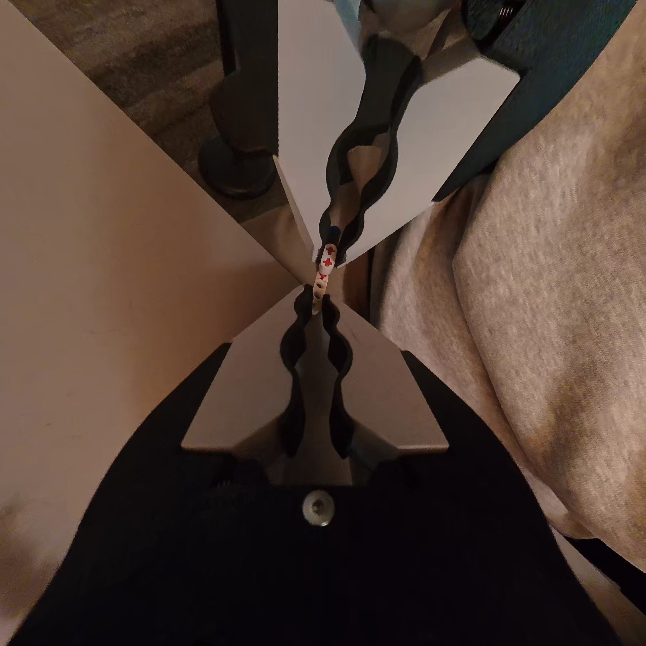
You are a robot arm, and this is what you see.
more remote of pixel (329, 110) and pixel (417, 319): Pixel (417, 319).
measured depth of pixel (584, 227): 5 in.
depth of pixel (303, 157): 4 in.
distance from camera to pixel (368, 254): 8 in.
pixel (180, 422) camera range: 3 in.
